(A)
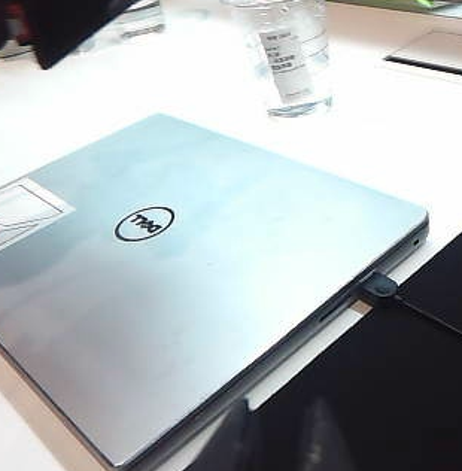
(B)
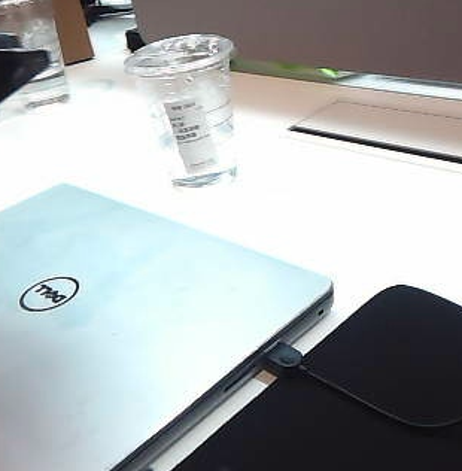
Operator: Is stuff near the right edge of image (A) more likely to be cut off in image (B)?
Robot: no
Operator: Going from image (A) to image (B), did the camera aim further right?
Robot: yes
